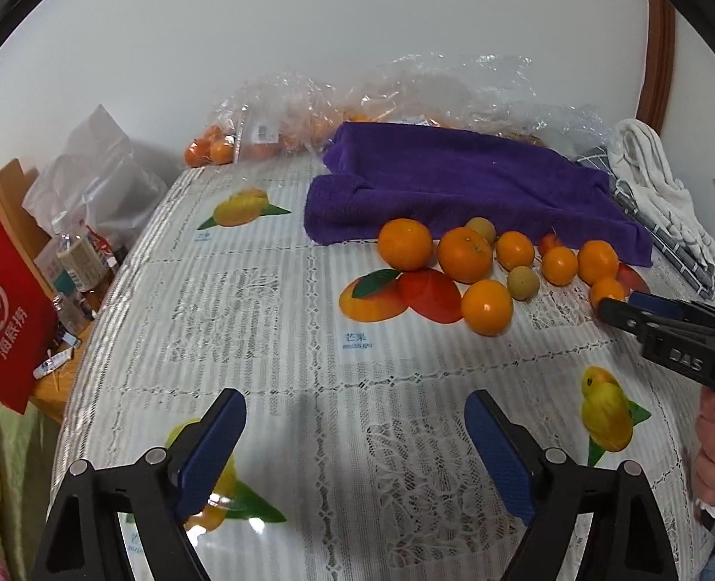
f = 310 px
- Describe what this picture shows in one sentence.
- A black gripper reaches over a table with a fruit-patterned cloth, where oranges and other small round fruits sit in front of a folded purple towel and clear plastic bags.
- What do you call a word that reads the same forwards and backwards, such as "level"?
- A word that reads the same in both directions is called a palindrome.
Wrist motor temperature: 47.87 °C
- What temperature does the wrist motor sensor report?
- 47.87 °C
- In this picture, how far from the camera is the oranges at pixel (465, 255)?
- Around 19.5 centimetres
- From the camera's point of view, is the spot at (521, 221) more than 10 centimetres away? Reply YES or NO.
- YES
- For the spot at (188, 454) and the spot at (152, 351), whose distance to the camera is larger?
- The spot at (152, 351)
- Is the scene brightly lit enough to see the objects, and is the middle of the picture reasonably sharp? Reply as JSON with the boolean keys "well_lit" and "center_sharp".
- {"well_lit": true, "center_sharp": true}
